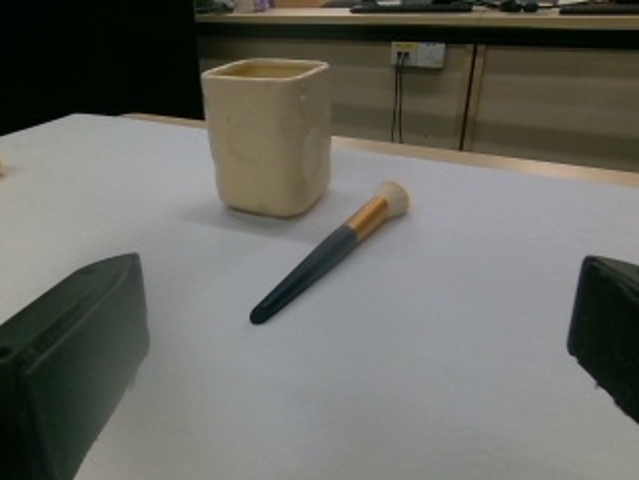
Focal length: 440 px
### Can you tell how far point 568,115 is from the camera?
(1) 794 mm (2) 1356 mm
(2) 1356 mm

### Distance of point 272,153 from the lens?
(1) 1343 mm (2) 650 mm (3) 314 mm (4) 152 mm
(3) 314 mm

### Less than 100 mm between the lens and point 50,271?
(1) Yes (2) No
(2) No

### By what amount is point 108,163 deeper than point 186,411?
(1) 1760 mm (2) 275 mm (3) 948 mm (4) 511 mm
(2) 275 mm

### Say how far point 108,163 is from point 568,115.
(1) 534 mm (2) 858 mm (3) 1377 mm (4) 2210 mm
(3) 1377 mm

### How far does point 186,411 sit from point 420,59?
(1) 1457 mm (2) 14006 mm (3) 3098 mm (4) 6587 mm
(1) 1457 mm

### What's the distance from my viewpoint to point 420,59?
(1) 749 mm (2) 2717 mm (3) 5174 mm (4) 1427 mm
(4) 1427 mm

